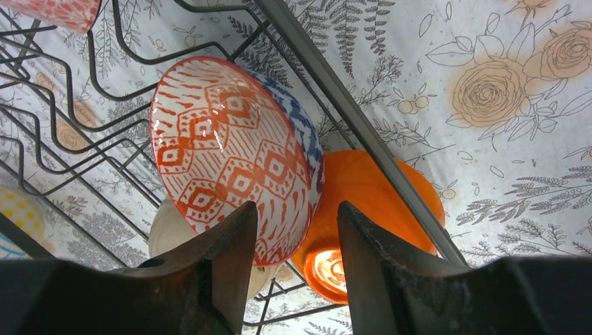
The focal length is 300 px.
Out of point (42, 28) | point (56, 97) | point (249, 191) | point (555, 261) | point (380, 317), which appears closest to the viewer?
point (555, 261)

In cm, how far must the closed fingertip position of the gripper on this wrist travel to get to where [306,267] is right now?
5.7

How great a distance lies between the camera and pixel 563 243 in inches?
8.75

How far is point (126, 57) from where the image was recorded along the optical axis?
9.32 inches

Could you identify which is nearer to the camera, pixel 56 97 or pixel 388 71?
pixel 388 71

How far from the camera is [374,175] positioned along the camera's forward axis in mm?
181

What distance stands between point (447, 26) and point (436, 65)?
0.022 m

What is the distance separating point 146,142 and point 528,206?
31.6cm

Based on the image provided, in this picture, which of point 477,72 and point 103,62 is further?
point 103,62

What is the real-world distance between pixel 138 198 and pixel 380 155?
0.281 metres

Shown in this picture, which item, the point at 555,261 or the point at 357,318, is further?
the point at 357,318

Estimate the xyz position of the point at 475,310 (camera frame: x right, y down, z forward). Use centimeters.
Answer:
(2.3, 1.9, 4.0)

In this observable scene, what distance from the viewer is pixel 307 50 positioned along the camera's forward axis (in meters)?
0.126

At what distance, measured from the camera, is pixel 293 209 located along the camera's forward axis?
0.520 ft

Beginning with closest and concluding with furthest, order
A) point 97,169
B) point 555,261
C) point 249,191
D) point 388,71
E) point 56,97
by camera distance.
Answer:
point 555,261 < point 249,191 < point 388,71 < point 56,97 < point 97,169

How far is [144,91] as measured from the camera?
0.244 m

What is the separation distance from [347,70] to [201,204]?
12.7 centimetres

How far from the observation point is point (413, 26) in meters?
0.175

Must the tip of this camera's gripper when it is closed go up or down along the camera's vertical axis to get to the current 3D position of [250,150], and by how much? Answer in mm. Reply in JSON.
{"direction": "up", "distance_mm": 29}

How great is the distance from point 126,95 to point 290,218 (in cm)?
19.4

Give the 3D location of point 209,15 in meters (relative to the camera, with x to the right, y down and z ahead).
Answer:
(-0.060, -0.105, 0.202)

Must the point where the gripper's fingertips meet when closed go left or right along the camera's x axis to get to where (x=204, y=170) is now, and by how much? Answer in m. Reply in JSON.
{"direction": "left", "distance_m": 0.055}

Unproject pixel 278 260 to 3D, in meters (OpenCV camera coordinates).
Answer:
(-0.012, 0.051, 0.170)

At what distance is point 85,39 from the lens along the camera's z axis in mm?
238

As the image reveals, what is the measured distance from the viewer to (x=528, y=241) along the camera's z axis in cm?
22.9

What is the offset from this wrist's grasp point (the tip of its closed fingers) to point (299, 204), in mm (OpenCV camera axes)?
(1, -1, 7)

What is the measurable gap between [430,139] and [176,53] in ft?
0.631
